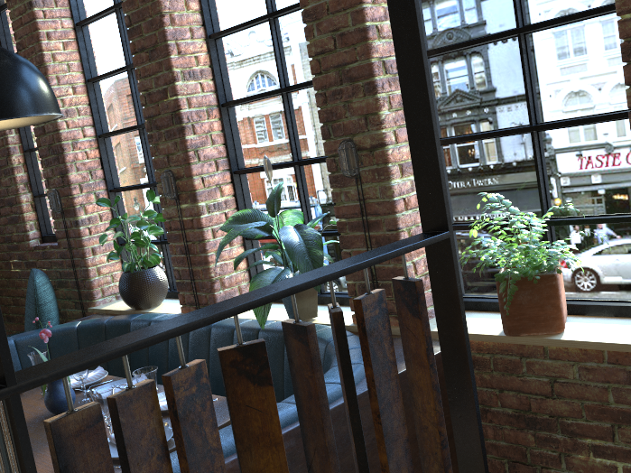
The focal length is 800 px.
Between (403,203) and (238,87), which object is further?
(238,87)

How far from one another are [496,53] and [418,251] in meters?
0.79

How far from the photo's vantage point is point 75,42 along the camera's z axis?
15.6ft

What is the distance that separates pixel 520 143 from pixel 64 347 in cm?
266

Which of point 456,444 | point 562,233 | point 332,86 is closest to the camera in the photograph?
point 456,444

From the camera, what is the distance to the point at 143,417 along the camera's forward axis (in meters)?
0.86

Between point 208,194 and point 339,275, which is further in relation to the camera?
point 208,194

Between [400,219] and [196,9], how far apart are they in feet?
5.37

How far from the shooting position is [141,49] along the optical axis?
393 cm

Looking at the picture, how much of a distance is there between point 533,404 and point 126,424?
7.23 feet

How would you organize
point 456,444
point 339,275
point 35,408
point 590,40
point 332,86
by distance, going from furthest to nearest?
1. point 35,408
2. point 332,86
3. point 590,40
4. point 456,444
5. point 339,275

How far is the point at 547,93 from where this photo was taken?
284cm

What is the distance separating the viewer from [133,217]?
4.36 metres

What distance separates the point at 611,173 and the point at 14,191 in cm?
391

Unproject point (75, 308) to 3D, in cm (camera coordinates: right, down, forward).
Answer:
(-153, 46, 499)

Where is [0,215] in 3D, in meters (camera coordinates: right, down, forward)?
(-2.22, -0.15, 5.47)

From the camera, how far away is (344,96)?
3088 mm

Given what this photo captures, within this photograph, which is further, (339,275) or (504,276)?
(504,276)

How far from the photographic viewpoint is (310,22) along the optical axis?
3129 mm

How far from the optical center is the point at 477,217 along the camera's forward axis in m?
3.13

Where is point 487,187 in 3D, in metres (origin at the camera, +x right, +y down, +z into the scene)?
(0.65, -0.19, 3.08)

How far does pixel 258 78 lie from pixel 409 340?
9.14 ft

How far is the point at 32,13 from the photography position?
15.0ft
